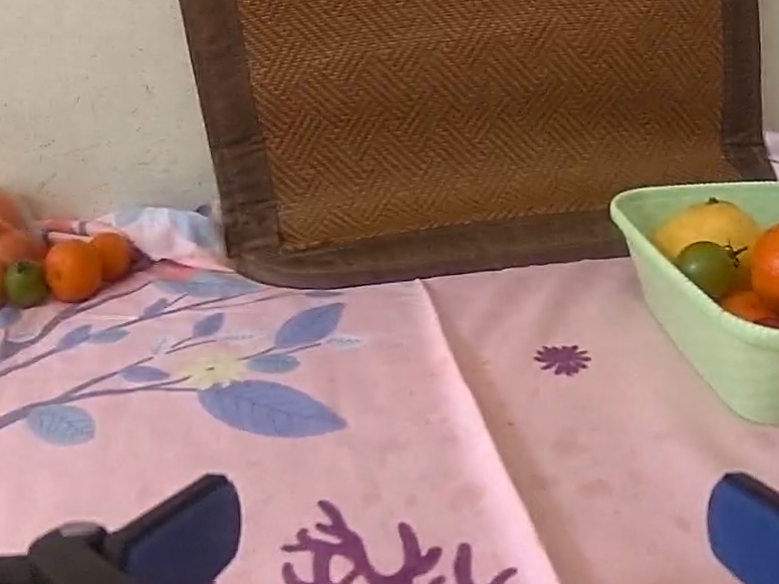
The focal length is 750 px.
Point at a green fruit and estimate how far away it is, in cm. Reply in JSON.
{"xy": [708, 263], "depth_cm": 30.9}
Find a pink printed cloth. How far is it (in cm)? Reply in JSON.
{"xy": [474, 471], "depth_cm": 27.3}
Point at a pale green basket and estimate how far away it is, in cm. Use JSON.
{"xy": [775, 376], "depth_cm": 27.0}
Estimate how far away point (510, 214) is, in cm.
47.5
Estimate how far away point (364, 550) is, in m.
0.237
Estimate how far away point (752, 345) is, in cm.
26.4
